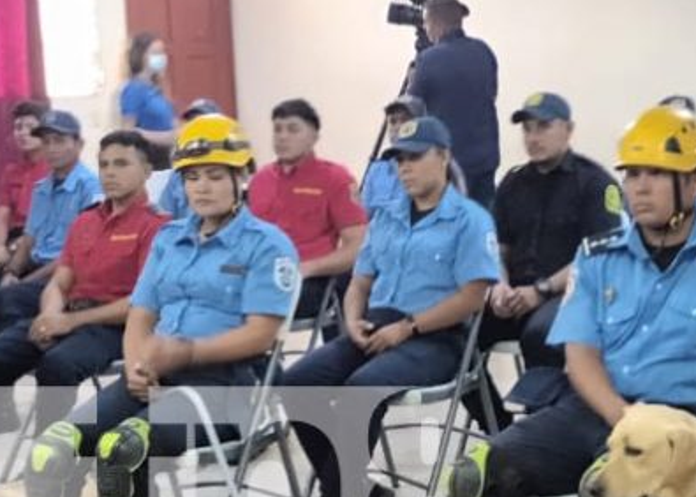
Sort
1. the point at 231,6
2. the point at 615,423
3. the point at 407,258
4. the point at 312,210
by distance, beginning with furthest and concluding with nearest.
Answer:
the point at 231,6 > the point at 312,210 > the point at 407,258 > the point at 615,423

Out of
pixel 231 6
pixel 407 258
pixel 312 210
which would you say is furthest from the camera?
pixel 231 6

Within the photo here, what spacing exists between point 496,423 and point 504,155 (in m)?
4.81

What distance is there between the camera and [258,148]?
1044 centimetres

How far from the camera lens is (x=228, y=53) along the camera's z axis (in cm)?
1040

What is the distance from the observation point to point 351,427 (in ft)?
13.3

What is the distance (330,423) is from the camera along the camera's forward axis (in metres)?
4.06

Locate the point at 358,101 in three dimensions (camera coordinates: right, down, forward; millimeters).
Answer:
(71, -968, 9820)

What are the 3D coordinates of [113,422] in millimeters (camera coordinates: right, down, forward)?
(-569, 422, 3617)

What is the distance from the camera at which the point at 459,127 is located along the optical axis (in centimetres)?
660

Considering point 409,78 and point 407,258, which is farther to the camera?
point 409,78

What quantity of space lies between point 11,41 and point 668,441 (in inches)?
263

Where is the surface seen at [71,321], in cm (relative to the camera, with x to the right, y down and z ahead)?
(-86, 23, 463)

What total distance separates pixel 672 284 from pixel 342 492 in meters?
1.41

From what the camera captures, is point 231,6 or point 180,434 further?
point 231,6

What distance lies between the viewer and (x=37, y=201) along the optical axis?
5.91 m

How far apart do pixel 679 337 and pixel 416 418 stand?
2698mm

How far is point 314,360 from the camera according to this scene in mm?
4137

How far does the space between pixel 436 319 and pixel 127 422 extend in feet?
3.42

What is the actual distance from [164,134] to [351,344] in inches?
131

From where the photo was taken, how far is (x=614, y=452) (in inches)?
107

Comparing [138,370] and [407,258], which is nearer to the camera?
[138,370]

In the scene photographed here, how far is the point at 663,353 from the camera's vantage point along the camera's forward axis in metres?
3.04
